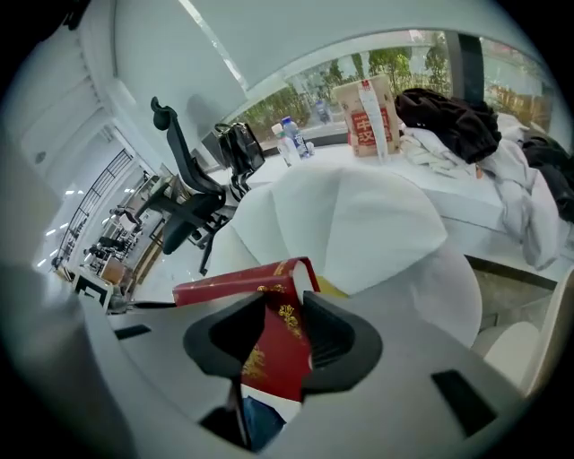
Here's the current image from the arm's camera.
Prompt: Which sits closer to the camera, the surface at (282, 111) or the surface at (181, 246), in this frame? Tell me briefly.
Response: Closer: the surface at (282, 111)

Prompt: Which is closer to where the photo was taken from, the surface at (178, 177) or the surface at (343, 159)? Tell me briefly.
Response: That's the surface at (343, 159).

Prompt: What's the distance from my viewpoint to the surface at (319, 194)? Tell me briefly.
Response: Its depth is about 13.0 inches.

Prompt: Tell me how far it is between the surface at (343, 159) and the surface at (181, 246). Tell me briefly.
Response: ~77.2 inches

